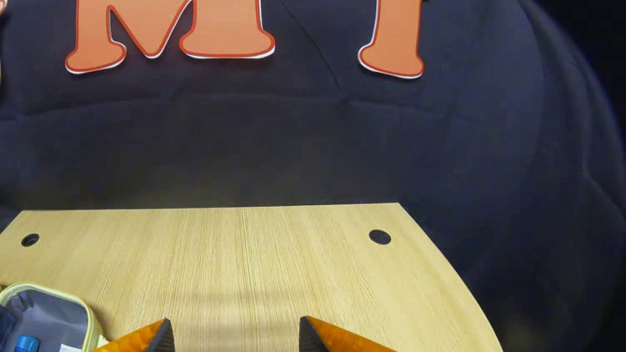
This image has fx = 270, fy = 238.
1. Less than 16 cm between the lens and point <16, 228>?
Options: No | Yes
No
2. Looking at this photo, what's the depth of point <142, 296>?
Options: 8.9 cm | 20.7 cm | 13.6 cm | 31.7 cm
31.7 cm
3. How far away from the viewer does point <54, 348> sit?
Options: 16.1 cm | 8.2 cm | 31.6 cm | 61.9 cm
16.1 cm
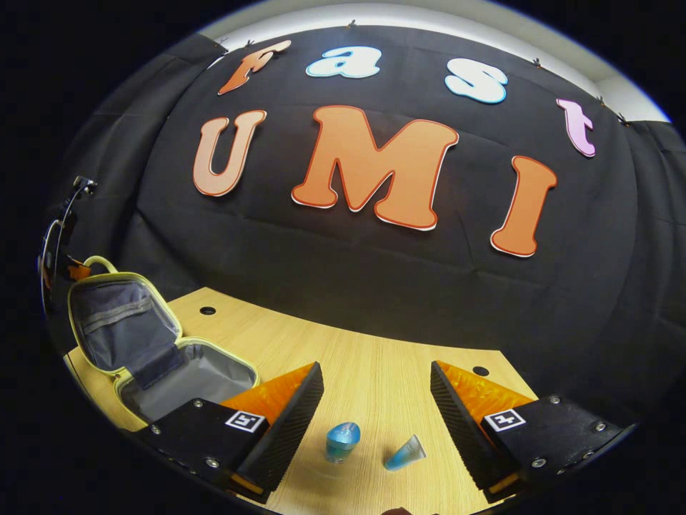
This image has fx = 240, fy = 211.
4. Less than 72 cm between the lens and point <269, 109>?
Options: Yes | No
Yes
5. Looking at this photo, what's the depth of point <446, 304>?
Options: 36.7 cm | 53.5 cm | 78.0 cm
53.5 cm
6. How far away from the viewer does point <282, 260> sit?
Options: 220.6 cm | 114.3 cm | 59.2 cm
59.2 cm
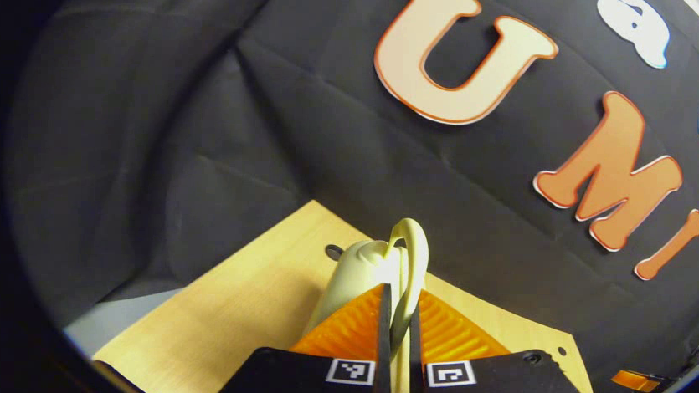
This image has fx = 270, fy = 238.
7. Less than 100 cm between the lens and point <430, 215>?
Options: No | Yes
Yes
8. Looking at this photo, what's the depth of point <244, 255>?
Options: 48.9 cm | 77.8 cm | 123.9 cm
48.9 cm
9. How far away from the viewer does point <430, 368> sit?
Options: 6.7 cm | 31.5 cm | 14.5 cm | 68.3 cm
6.7 cm
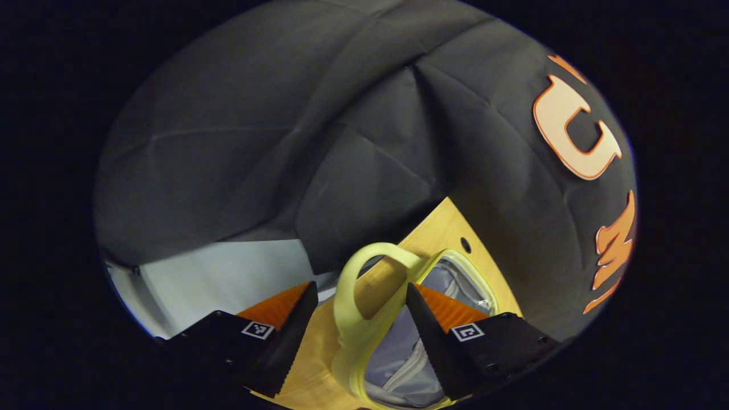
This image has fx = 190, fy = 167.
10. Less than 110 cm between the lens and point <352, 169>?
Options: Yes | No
Yes
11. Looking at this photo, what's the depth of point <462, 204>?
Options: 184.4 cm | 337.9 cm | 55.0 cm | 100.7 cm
55.0 cm
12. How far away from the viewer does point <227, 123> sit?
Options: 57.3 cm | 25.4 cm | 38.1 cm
25.4 cm
